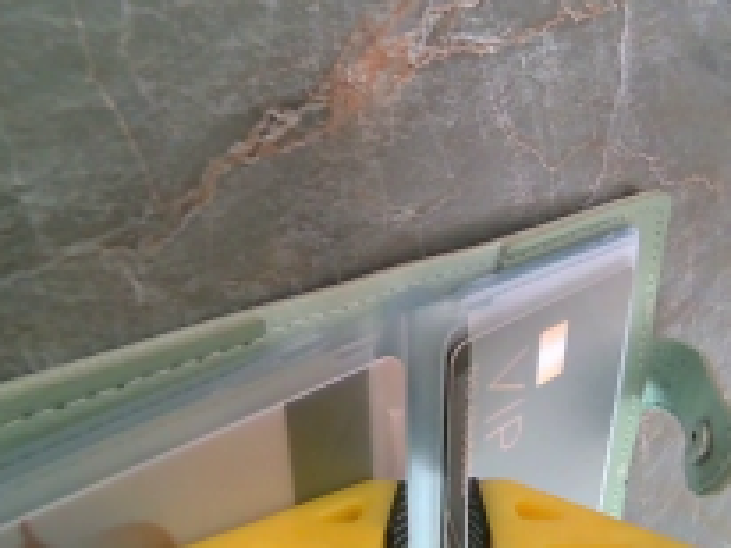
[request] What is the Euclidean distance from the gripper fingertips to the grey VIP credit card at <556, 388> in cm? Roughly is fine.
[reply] 4 cm
